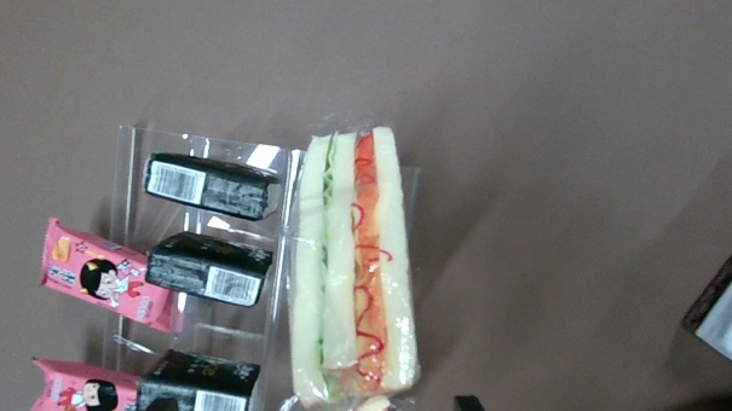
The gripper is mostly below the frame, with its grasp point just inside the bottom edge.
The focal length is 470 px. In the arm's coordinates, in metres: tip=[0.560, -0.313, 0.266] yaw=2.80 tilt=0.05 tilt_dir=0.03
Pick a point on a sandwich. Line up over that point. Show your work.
Sandwich: at (353, 349)
Spot straight below the gripper: (328, 367)
Gap right in the picture ≈ 0.010 m
Gap up in the picture ≈ 0.006 m
Picture right, in the arm's axes = (cos(yaw), sin(yaw)) = (cos(2.80), sin(2.80)) = (-0.942, 0.335)
Picture up, in the arm's axes = (-sin(yaw), cos(yaw)) = (-0.335, -0.942)
Move = gap right * picture right + gap up * picture up = 0.010 * (-0.942, 0.335) + 0.006 * (-0.335, -0.942) = (-0.011, -0.002) m
Goal = tip + move = (0.560, -0.313) + (-0.011, -0.002) = (0.549, -0.315) m
Length of the move = sqrt((-0.011)^2 + (-0.002)^2) = 0.011 m
Lined up already (within 0.02 m)? 0.011 < 0.02, so yes
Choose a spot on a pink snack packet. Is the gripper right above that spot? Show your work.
Pink snack packet: at (87, 267)
Spot straight below the gripper: (328, 367)
Gap right in the picture ≈ -0.210 m
Gap up in the picture ≈ 0.006 m
Picture right, in the arm's axes = (cos(yaw), sin(yaw)) = (cos(2.80), sin(2.80)) = (-0.942, 0.335)
Picture up, in the arm's axes = (-sin(yaw), cos(yaw)) = (-0.335, -0.942)
Move = gap right * picture right + gap up * picture up = -0.210 * (-0.942, 0.335) + 0.006 * (-0.335, -0.942) = (0.196, -0.076) m
Goal = tip + move = (0.560, -0.313) + (0.196, -0.076) = (0.756, -0.389) m
Length of the move = sqrt(0.196^2 + (-0.076)^2) = 0.210 m
Lined up (within 0.02 m)? 0.210 >= 0.02, so no
